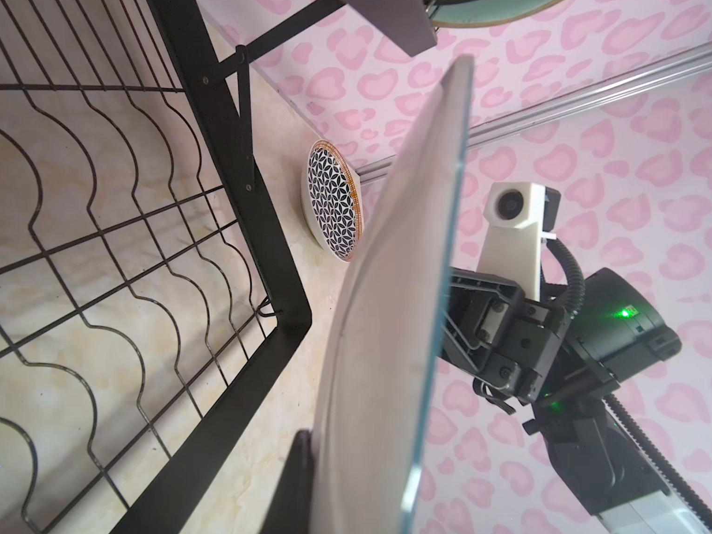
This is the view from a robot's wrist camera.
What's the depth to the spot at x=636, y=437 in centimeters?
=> 26.6
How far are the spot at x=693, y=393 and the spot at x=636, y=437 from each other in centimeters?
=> 45.6
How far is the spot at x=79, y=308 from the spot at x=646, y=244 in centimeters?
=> 81.9
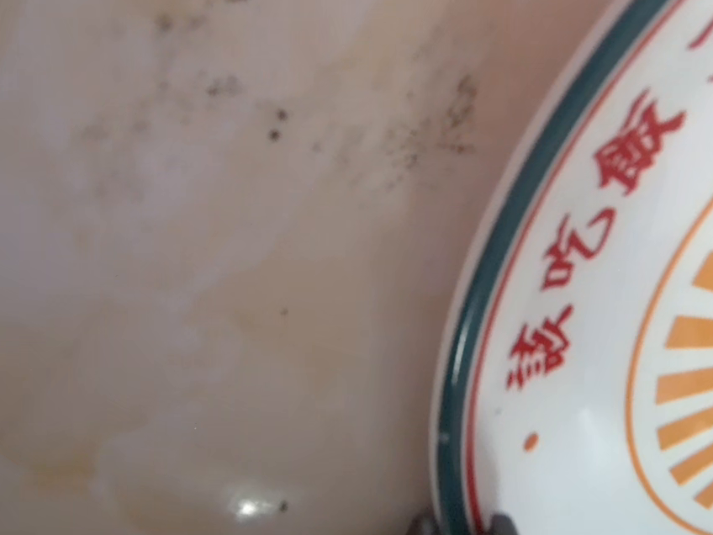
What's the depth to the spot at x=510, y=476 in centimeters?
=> 8.9
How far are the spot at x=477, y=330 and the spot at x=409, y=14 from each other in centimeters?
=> 4.0
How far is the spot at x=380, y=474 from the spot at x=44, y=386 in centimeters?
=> 4.6
